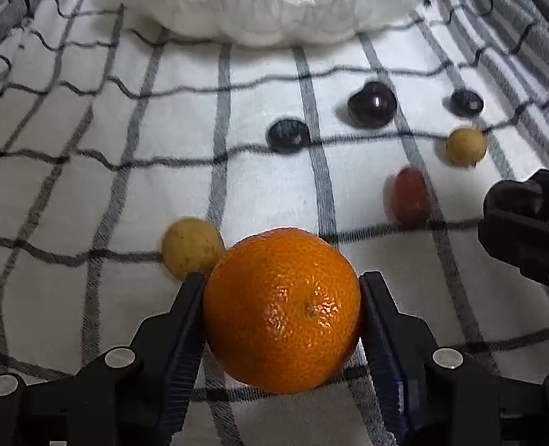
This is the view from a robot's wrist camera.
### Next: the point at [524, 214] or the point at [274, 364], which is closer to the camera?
The point at [274, 364].

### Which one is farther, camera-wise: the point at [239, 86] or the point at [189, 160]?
The point at [239, 86].

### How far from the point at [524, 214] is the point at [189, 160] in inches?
Around 6 in.

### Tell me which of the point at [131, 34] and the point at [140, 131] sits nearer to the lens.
The point at [140, 131].

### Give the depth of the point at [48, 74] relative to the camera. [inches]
Around 10 in.

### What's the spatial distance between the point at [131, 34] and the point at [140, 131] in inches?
Around 4 in.

